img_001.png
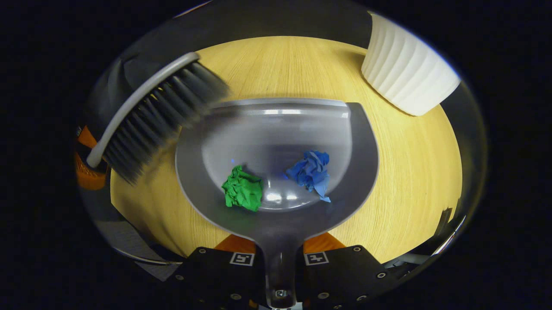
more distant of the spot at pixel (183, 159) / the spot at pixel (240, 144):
The spot at pixel (240, 144).
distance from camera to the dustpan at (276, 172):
16.4 cm.
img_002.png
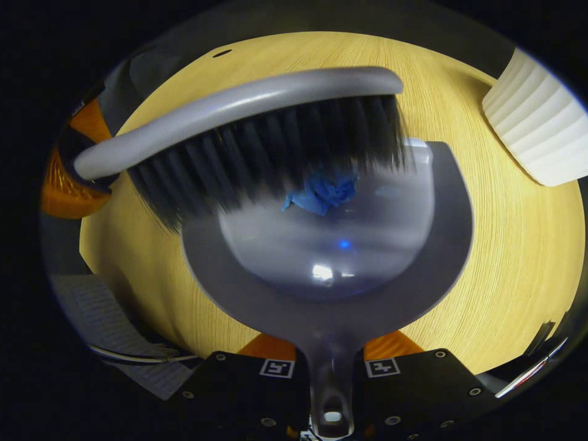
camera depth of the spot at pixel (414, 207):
15.2 cm.
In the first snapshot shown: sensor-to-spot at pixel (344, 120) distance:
16.4 cm.
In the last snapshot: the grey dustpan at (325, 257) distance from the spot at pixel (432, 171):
13.5 cm.
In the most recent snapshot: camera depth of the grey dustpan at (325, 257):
15.9 cm.
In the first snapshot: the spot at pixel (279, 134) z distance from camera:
16.9 cm.
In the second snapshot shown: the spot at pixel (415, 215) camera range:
15.1 cm.
